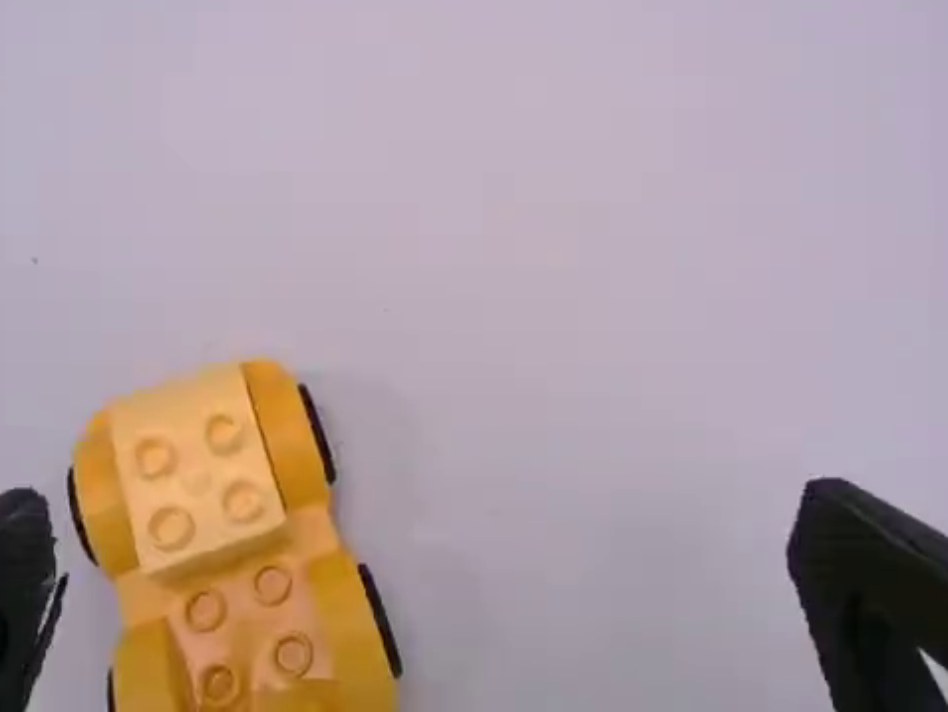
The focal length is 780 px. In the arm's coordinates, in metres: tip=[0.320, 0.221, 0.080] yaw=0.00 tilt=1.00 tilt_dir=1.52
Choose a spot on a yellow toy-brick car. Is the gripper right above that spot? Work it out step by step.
Yellow toy-brick car: at (201, 478)
Where the gripper would land: (394, 620)
Offset right in the picture ≈ -0.044 m
Offset up in the picture ≈ 0.026 m
Picture right, in the arm's axes = (cos(yaw), sin(yaw)) = (cos(0.00), sin(0.00)) = (1.000, 0.000)
Picture up, in the arm's axes = (-sin(yaw), cos(yaw)) = (0.000, 1.000)
Move = offset right × picture right + offset up × picture up = -0.044 × (1.000, 0.000) + 0.026 × (0.000, 1.000) = (-0.044, 0.026) m
New position = tip + move = (0.320, 0.221) + (-0.044, 0.026) = (0.276, 0.247) m
Length of the move = √((-0.044)² + 0.026²) = 0.051 m
Lined up (within 0.02 m)? 0.051 ≥ 0.02, so no
